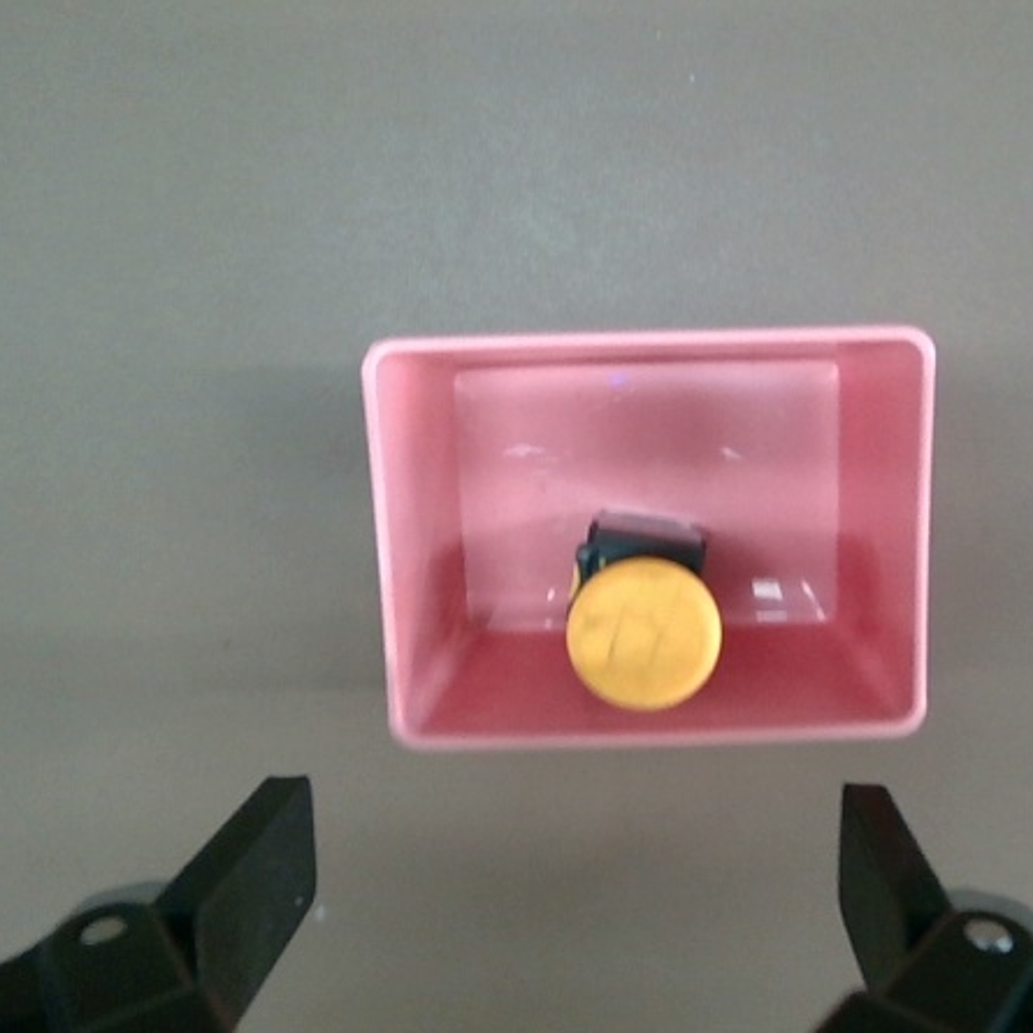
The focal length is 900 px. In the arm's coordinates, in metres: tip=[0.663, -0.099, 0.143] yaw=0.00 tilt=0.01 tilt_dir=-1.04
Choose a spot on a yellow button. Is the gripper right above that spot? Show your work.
Yellow button: pixel (644, 637)
Going straight down, the gripper lands at: (597, 683)
Gap right in the image ≈ 0.012 m
Gap up in the image ≈ 0.012 m
Image right, in the arm's axes = (cos(yaw), sin(yaw)) = (cos(0.00), sin(0.00)) = (1.000, 0.000)
Image up, in the arm's axes = (-sin(yaw), cos(yaw)) = (0.000, 1.000)
Move = gap right * image right + gap up * image up = 0.012 * (1.000, 0.000) + 0.012 * (0.000, 1.000) = (0.012, 0.012) m
Target = tip + move = (0.663, -0.099) + (0.012, 0.012) = (0.675, -0.087) m
Distance to move = sqrt(0.012^2 + 0.012^2) = 0.017 m
Lined up (within 0.02 m)? 0.017 < 0.02, so yes
